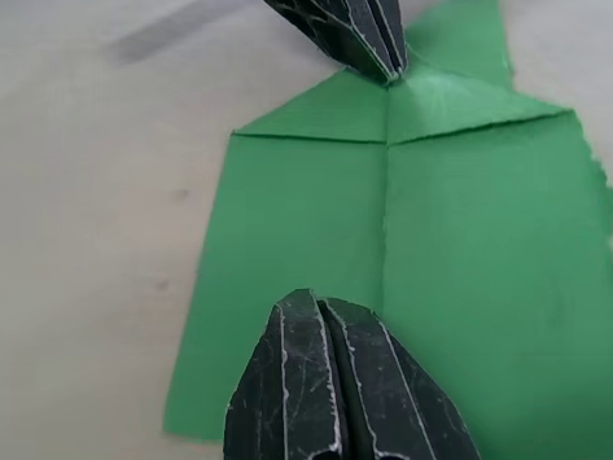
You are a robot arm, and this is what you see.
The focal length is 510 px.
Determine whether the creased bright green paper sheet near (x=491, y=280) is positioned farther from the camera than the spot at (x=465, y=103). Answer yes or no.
No.

